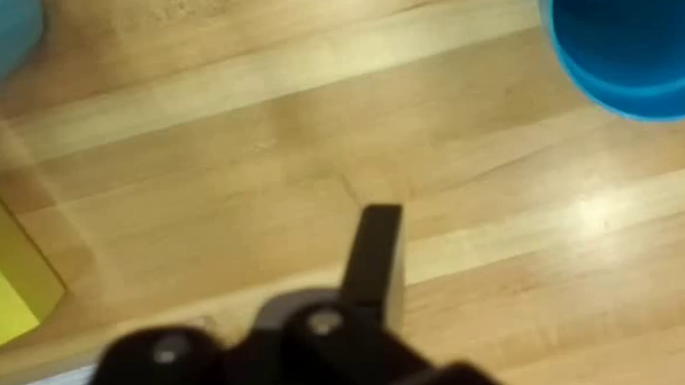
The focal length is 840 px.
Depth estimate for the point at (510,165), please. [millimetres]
Depth: 466 millimetres.
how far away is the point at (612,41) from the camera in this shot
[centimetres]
Depth: 37.0 centimetres.
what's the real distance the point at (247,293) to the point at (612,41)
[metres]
It comes to 0.257 metres.
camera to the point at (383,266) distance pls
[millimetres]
About 136 millimetres.
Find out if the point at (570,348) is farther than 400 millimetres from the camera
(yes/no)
yes
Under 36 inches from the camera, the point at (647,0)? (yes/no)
yes
